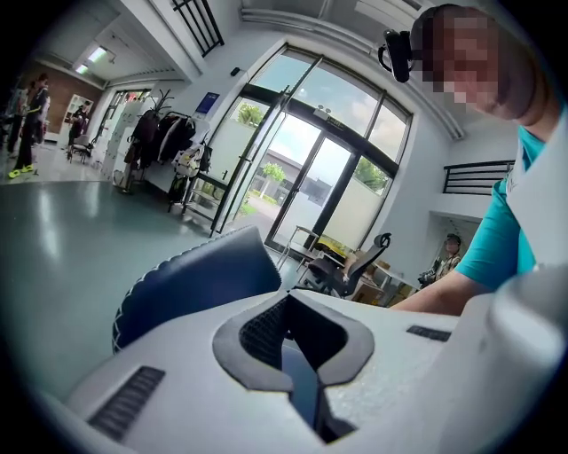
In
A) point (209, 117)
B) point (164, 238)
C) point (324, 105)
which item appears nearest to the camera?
point (164, 238)

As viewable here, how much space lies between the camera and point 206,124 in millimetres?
1684

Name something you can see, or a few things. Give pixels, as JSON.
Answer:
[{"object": "seated person", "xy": [449, 253]}]

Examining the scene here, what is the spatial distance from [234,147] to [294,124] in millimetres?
1198

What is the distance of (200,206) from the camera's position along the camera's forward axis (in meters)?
2.210

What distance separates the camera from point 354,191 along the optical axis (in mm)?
2386

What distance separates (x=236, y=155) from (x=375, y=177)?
9.018 ft

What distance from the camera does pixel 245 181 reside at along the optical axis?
6.935 feet

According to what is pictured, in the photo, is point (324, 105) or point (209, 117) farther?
point (324, 105)

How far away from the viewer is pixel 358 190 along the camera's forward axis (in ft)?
7.814

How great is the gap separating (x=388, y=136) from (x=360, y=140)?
0.849 meters

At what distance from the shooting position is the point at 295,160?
2315 mm

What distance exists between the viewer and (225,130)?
212.6 centimetres

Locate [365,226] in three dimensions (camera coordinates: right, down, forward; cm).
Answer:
(162.7, 4.9, 247.9)

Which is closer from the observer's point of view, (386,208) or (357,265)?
(357,265)

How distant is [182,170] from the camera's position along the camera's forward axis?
1.625 metres

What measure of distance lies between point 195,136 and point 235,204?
130.6cm

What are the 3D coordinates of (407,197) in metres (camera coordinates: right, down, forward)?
(2.454, -0.537, 2.098)
